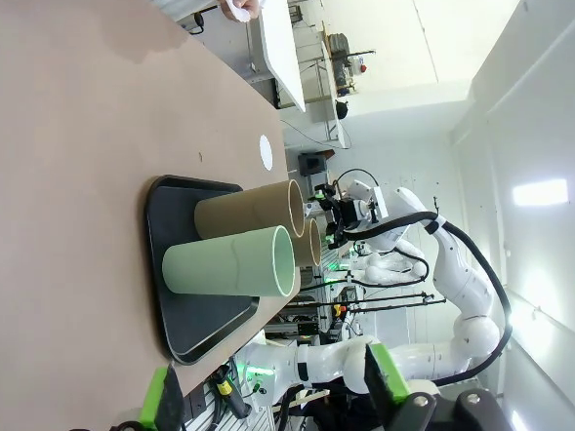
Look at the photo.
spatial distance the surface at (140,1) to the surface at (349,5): 4.86 meters.
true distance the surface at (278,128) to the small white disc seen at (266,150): 0.22 meters.
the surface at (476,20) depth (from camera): 3.72 meters.
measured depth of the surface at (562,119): 2.10 meters.
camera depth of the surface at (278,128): 1.20 meters.
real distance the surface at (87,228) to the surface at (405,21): 5.00 meters.
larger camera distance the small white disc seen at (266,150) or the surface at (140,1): The small white disc seen at (266,150).
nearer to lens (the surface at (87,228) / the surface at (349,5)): The surface at (87,228).
